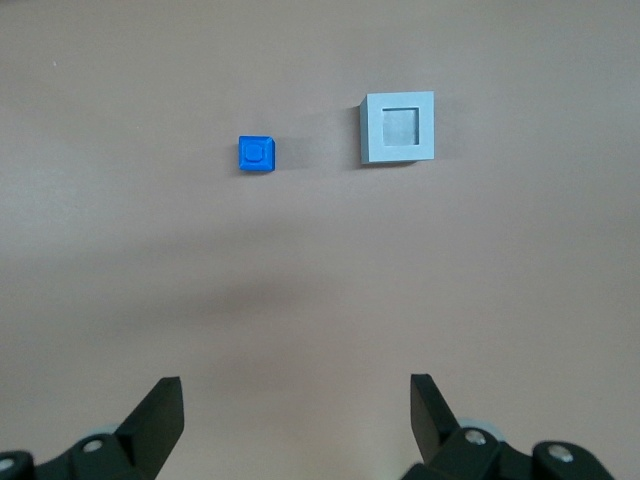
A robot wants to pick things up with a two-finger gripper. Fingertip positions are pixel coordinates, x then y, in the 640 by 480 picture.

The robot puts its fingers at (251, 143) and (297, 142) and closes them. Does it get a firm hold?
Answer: No

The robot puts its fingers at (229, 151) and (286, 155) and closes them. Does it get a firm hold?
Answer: Yes

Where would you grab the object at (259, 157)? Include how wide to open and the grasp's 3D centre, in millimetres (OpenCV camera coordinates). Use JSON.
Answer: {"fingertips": [[234, 154], [281, 154]], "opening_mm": 65, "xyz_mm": [-94, -122, 545]}

